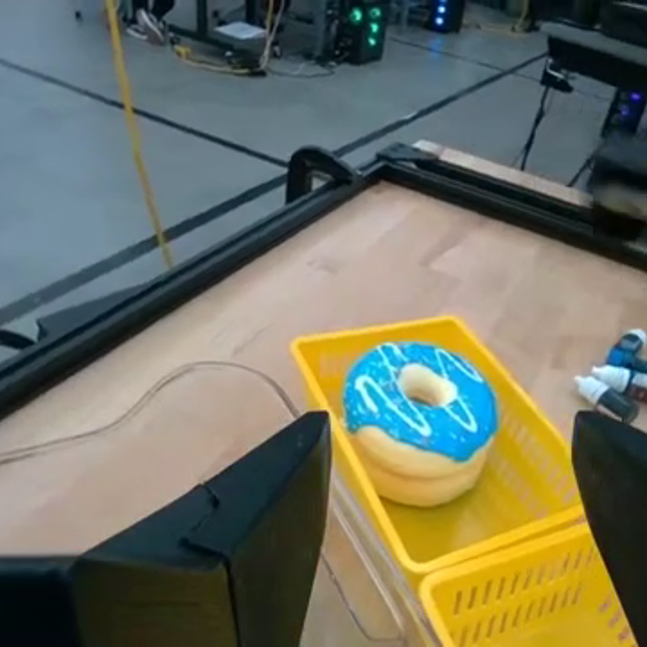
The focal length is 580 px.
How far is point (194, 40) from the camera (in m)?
4.397
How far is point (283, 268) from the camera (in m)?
0.494
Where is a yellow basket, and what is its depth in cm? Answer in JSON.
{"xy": [522, 502], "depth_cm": 31.6}
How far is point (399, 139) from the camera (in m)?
3.428
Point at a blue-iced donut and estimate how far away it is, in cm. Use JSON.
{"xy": [421, 423], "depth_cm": 28.4}
